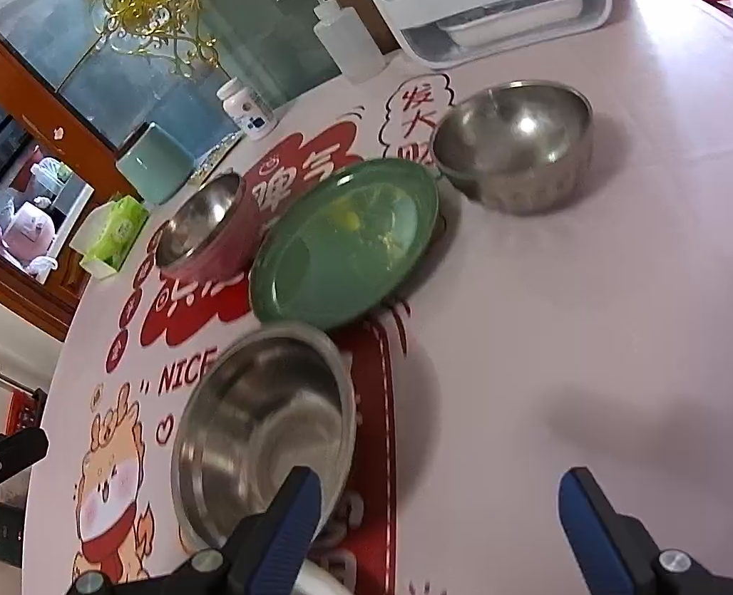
**How far do you reckon the large steel bowl seen at [267, 430] is from the green plate seen at [345, 243]? Measure in cm.**
roughly 16.1 cm

**From where the camera is, is the green plate seen at [345, 243] the more distant one compared to the small steel bowl seen at [513, 142]? (Y/N)**
Y

**depth check: pixel [710, 88] vs pixel [498, 580], which is farther**
pixel [710, 88]

**Of pixel [471, 90] and pixel [367, 270], which is a longer way from the camera?**
pixel [471, 90]

